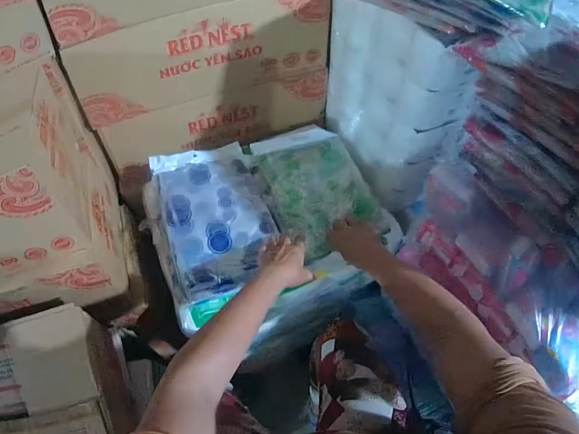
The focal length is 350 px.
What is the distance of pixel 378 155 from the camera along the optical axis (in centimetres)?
75.3

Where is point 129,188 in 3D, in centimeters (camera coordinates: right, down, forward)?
(-40.8, -6.6, 83.7)

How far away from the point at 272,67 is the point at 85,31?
422mm

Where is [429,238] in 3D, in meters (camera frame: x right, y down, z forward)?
(0.236, 0.041, 0.563)

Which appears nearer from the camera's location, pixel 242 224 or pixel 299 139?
pixel 242 224

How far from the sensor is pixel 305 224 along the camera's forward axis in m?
0.716

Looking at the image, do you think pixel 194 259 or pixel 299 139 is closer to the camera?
pixel 194 259

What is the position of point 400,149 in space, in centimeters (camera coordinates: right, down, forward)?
(22.4, -12.8, 67.3)

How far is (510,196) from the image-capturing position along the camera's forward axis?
0.438m

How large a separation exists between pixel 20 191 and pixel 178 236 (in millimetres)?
326

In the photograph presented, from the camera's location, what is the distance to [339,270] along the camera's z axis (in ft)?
2.331

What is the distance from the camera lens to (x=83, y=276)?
0.535m

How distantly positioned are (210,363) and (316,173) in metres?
0.525

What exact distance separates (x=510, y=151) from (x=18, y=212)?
702 millimetres

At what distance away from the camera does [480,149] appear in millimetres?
467

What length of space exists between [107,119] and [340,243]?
0.560m

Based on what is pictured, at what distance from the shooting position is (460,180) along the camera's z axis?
0.501m

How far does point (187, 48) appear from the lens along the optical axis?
24.93 inches

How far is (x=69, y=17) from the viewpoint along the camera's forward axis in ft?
1.522

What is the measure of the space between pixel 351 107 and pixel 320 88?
137 millimetres
